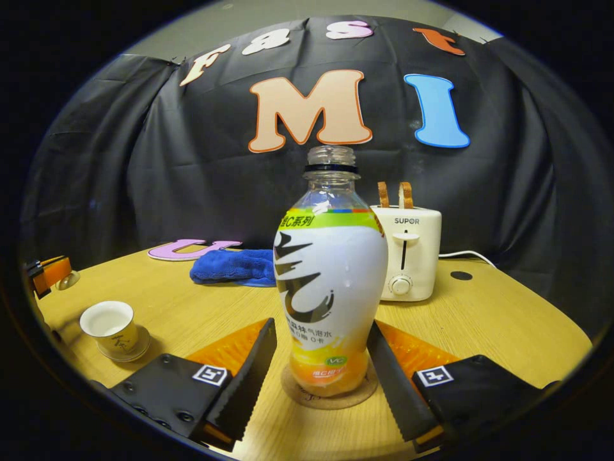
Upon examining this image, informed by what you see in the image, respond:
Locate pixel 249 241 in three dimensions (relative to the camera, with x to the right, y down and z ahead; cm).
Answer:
(-23.4, 5.1, 81.4)

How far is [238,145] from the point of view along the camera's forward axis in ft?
2.331

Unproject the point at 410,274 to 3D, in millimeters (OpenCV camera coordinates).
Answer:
(171, 84, 305)

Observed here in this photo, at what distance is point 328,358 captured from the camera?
0.106 metres

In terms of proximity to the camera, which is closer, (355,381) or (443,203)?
(355,381)

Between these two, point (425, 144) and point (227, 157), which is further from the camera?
point (227, 157)

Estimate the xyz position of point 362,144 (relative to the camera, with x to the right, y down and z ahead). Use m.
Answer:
(0.175, -0.318, 0.595)

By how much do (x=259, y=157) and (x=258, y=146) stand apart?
1.76 inches

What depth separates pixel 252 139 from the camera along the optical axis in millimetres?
681

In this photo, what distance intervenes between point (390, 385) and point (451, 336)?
0.694ft

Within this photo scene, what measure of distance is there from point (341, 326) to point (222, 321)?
0.258 metres

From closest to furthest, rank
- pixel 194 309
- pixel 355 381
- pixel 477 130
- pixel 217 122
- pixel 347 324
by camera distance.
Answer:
pixel 347 324 < pixel 355 381 < pixel 194 309 < pixel 477 130 < pixel 217 122

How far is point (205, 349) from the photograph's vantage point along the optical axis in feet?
0.297

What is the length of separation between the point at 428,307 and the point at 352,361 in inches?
10.11

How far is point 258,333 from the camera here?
0.118m

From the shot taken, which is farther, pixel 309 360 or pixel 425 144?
pixel 425 144

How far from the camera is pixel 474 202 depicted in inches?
20.97

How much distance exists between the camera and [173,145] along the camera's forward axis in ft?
2.590

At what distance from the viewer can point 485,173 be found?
495 mm

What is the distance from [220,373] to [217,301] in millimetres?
319

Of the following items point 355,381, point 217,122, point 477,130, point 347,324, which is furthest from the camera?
point 217,122

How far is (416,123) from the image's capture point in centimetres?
53.9

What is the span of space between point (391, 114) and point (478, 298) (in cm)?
65.9
